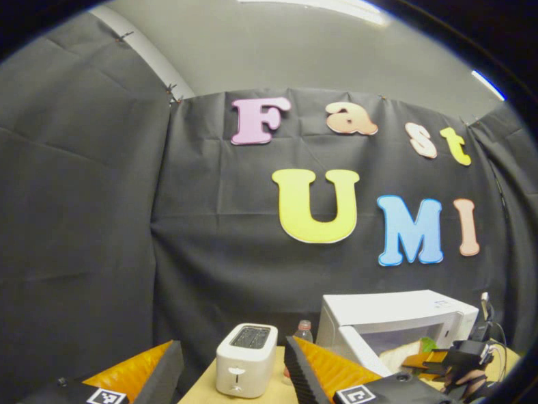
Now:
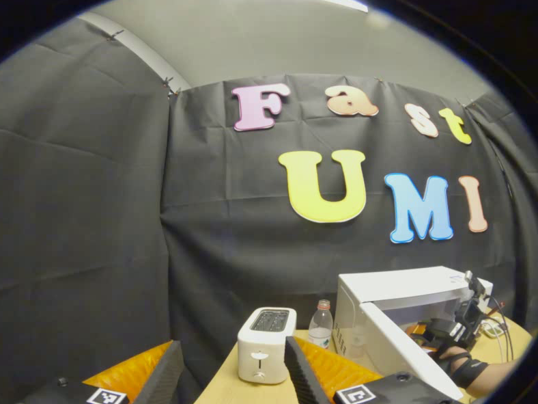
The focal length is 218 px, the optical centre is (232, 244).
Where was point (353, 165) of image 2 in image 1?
[346, 185]
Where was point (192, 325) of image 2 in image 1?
[175, 335]
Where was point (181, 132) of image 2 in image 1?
[178, 142]
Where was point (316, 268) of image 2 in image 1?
[301, 287]
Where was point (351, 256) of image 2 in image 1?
[338, 277]
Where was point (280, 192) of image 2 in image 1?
[271, 210]
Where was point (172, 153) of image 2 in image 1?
[167, 163]
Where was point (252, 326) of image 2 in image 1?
[233, 341]
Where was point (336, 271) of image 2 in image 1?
[320, 292]
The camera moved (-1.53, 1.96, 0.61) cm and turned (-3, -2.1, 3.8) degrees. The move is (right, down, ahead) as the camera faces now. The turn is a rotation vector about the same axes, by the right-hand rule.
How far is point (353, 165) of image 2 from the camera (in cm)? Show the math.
Match in image 1: (346, 185)
Lens distortion: too large to triangulate
Depth ≈ 73.3 cm
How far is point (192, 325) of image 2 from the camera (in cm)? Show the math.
Match in image 1: (175, 335)
Lens distortion: too large to triangulate
Depth ≈ 87.8 cm
